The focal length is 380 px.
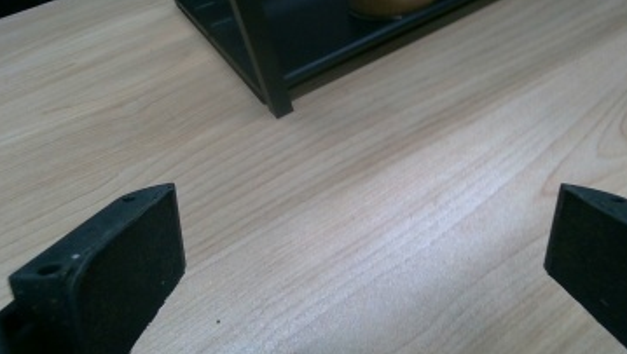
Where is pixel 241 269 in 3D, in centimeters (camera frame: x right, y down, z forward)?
(-2.4, 3.1, 12.6)

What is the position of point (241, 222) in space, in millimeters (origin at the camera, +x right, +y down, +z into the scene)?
(-26, 17, 140)

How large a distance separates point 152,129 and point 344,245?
116mm

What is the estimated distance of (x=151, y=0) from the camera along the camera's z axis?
30.6 centimetres

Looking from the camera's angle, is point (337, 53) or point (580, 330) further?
point (337, 53)

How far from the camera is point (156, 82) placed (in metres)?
0.217

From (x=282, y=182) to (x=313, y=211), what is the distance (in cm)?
2.1

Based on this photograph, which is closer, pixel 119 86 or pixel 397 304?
pixel 397 304

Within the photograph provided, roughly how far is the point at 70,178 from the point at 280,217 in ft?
0.333

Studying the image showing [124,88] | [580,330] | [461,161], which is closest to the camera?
[580,330]

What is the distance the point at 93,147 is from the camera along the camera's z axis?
18.3 centimetres

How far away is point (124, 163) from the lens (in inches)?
6.75

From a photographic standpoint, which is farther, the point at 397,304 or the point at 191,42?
the point at 191,42

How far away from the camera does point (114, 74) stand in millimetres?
231

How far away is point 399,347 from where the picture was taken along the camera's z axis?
10.0 centimetres

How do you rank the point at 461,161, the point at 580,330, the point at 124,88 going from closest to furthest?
the point at 580,330
the point at 461,161
the point at 124,88

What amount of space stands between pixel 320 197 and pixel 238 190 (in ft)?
0.110

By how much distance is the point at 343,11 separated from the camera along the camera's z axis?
0.210m

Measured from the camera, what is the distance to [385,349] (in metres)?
0.100

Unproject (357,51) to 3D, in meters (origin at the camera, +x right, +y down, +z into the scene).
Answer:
(0.021, -0.059, 0.179)

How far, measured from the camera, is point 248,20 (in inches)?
5.69

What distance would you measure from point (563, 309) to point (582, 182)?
4.9 centimetres

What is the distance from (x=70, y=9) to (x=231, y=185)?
281 millimetres
